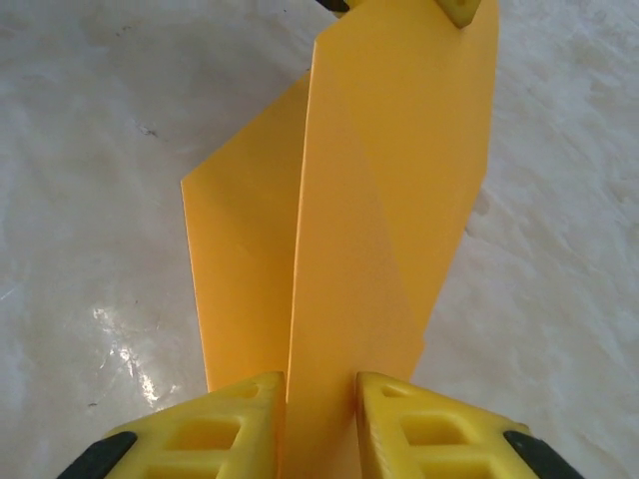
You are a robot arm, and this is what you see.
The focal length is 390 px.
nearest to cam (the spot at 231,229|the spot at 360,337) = the spot at 360,337
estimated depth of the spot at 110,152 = 13.4 cm
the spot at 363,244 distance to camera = 9.2 cm
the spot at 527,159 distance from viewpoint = 20.4 cm
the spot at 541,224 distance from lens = 18.2 cm
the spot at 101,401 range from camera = 9.8 cm
